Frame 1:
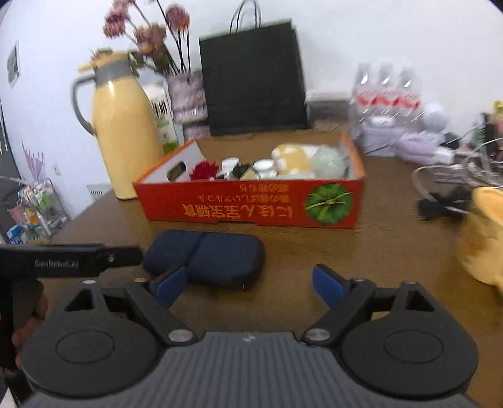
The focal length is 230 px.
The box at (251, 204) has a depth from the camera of twenty-nine centimetres.
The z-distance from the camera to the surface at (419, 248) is twenty-two centimetres.
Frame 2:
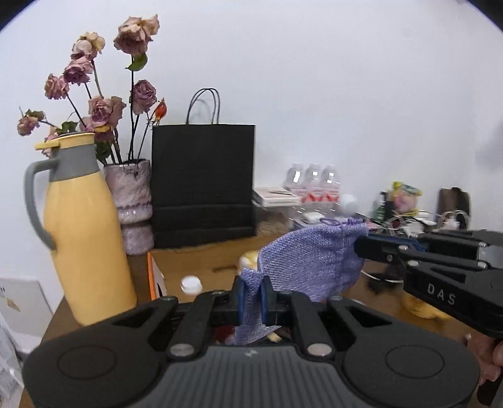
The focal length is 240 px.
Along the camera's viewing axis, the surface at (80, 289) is twenty-seven centimetres out.
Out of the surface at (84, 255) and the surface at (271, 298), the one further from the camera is the surface at (84, 255).
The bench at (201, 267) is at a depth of forty-eight centimetres.
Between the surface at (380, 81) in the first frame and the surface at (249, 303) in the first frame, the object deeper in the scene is the surface at (380, 81) in the first frame.
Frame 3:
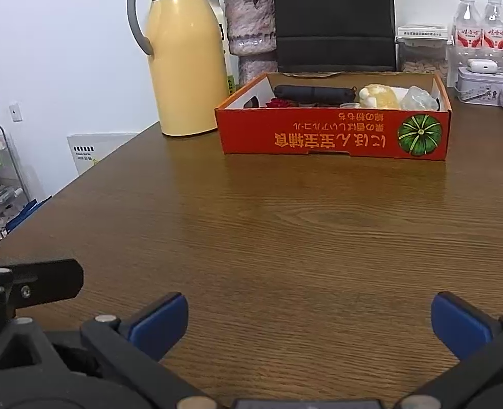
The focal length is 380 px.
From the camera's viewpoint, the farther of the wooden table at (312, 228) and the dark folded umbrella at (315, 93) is the dark folded umbrella.
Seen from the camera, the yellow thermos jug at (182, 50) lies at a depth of fifty-eight centimetres.
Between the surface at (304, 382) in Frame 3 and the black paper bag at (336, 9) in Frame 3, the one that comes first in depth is the surface at (304, 382) in Frame 3.
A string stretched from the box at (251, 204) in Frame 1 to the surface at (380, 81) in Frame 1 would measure forty-nine centimetres.
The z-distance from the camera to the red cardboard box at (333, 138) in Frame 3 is forty-eight centimetres.
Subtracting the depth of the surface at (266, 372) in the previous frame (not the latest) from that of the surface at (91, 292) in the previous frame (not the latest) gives twenty-three centimetres.
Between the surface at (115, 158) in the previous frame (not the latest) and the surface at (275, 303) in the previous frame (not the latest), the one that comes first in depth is the surface at (275, 303) in the previous frame (not the latest).
